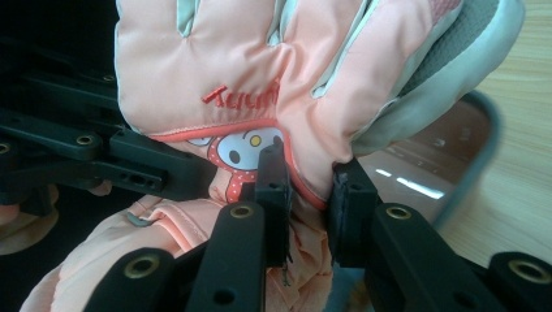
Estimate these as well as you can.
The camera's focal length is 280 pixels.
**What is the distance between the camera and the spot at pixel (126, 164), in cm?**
9.3 centimetres.

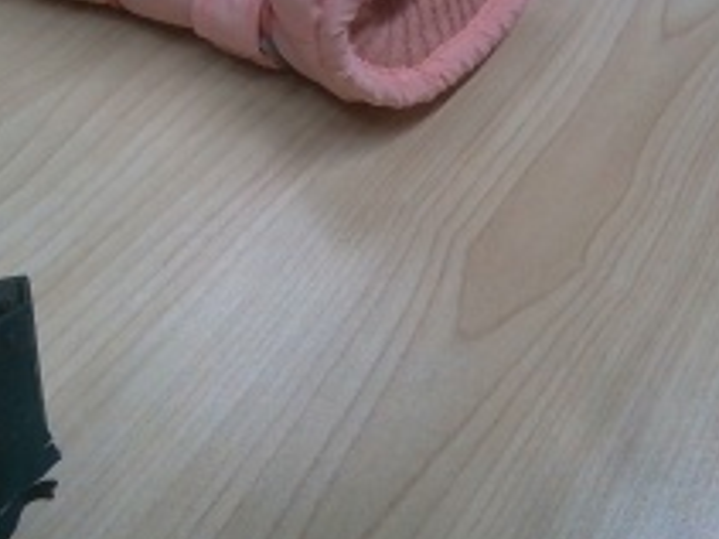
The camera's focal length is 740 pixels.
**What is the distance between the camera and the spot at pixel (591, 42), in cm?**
21.8 centimetres.

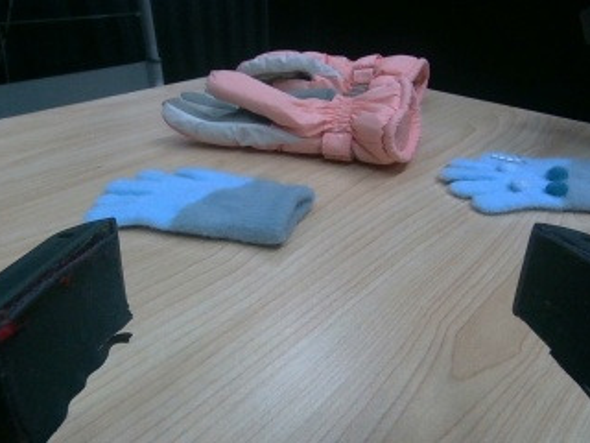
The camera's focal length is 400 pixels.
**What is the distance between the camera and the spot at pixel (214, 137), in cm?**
32.6 centimetres.

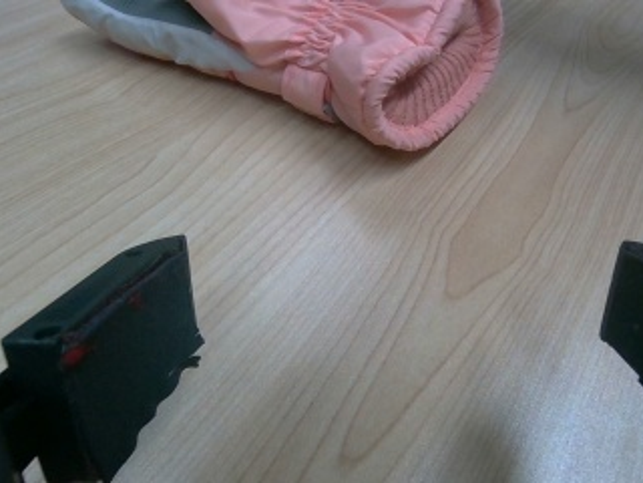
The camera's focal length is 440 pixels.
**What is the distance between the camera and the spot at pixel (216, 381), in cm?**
12.3 centimetres.

